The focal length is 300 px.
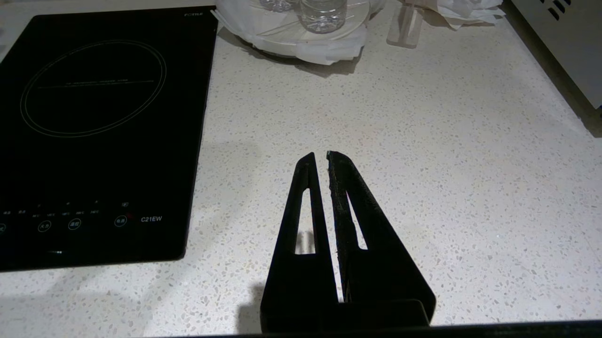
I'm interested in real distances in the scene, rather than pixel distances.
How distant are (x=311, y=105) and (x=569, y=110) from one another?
13.23 inches

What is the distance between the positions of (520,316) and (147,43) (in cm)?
57.9

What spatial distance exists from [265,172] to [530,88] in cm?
37.9

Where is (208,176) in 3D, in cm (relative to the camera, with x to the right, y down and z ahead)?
(-10.7, 0.6, 34.6)

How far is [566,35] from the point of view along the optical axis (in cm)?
39.1

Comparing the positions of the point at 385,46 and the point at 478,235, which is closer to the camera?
the point at 478,235

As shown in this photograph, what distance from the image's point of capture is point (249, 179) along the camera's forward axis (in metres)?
0.343

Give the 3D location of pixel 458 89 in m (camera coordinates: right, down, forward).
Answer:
(0.214, -0.111, 0.410)

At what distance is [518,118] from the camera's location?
1.256 feet

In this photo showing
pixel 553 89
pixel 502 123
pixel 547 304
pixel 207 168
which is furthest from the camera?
pixel 553 89

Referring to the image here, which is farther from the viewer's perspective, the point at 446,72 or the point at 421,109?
the point at 446,72

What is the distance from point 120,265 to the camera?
29.4 centimetres

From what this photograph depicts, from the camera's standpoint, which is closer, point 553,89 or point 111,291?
point 111,291

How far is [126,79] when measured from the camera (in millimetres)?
427

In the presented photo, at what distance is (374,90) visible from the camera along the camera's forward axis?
0.413 meters

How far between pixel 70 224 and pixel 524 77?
59.5cm

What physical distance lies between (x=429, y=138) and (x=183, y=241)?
303 mm

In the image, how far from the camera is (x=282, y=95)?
411 millimetres

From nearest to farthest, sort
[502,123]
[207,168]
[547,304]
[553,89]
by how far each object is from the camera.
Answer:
[547,304] < [207,168] < [502,123] < [553,89]

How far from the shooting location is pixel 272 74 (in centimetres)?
43.2

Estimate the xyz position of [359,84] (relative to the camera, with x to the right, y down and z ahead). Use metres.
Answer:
(0.079, -0.120, 0.418)

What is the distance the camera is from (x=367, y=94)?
0.409m

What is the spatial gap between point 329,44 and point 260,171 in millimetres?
191
